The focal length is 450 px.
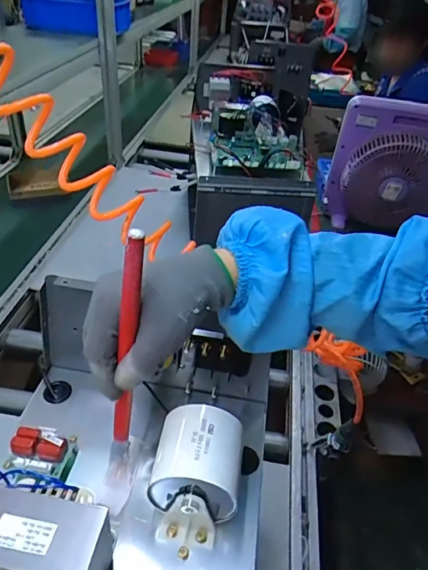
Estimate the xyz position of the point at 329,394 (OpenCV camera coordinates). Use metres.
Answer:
(0.227, 0.215, 0.880)

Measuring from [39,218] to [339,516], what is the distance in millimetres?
1240

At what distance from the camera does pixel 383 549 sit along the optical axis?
125.1 cm

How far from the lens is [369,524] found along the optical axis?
4.260ft

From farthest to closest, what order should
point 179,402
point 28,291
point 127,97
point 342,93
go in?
point 127,97 > point 342,93 > point 28,291 > point 179,402

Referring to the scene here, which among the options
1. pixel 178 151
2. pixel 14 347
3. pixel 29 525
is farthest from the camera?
pixel 178 151

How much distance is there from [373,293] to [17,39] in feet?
4.33

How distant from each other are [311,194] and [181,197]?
0.37 metres

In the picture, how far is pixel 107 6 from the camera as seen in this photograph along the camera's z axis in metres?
1.26

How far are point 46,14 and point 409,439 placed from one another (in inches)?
64.19

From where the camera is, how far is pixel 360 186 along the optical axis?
115.1 centimetres

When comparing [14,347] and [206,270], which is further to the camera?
[14,347]

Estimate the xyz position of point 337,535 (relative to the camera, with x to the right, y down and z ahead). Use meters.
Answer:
(0.352, 0.716, 1.281)

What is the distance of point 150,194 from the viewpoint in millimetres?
1174

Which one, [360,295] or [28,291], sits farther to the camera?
[28,291]

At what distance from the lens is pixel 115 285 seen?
0.32 m

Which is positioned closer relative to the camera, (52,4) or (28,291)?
(28,291)

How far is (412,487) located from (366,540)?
21.8 centimetres

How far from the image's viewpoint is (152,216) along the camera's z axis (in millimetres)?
1195

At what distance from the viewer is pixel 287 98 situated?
5.392 feet

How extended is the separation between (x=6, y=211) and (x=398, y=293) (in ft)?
3.90

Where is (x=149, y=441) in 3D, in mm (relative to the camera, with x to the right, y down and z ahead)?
(-68, 167, 479)

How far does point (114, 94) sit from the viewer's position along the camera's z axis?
1.40 m
